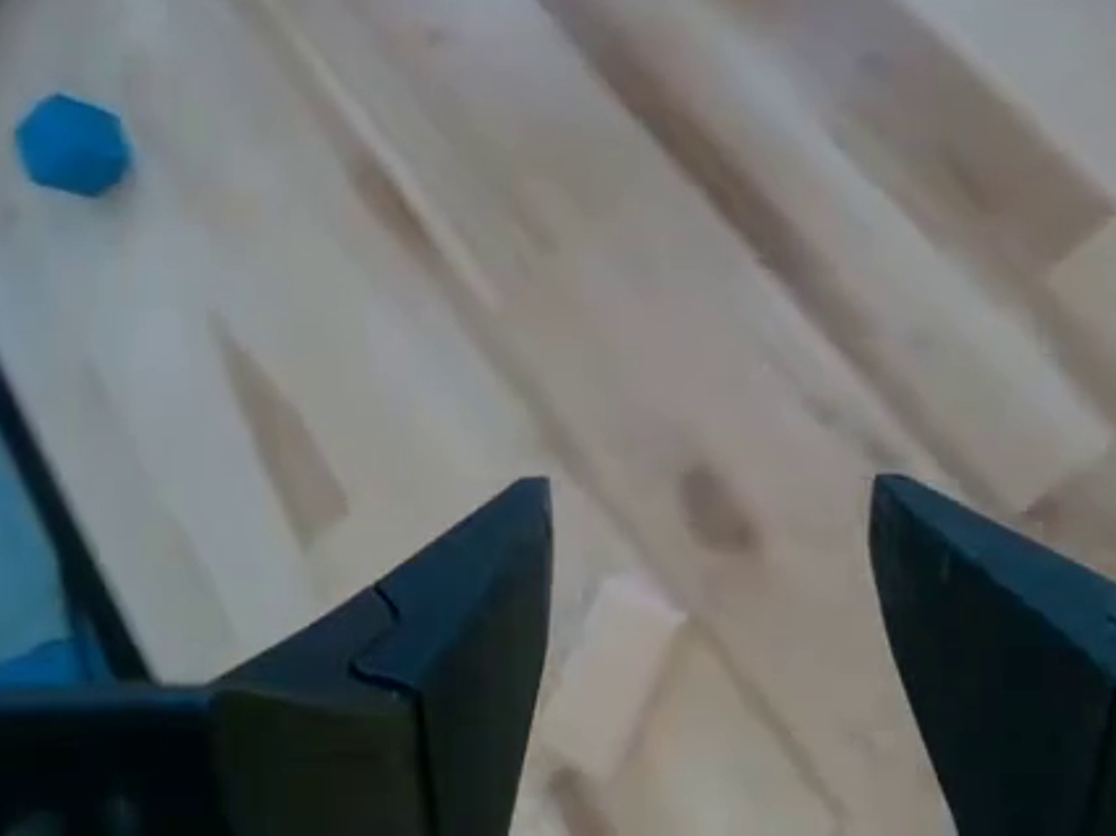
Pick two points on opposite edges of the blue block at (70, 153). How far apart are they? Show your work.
Real span ≈ 4.2 cm
Edges: (58, 190), (87, 103)
Span in pixels = sqrt((87 - 58)^2 + (190 - 103)^2) = 92 px
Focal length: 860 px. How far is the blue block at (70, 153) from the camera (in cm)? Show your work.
Depth = focal length * real span / span in pixels = 860 * 4.2 / 92 = 39.3 cm
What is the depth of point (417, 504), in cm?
32.4
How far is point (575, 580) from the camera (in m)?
0.297
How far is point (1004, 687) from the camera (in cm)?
7.4
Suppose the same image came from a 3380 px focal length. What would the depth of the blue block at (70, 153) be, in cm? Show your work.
Depth = focal length * real span / span in pixels = 3380 * 4.2 / 92 = 154.3 cm
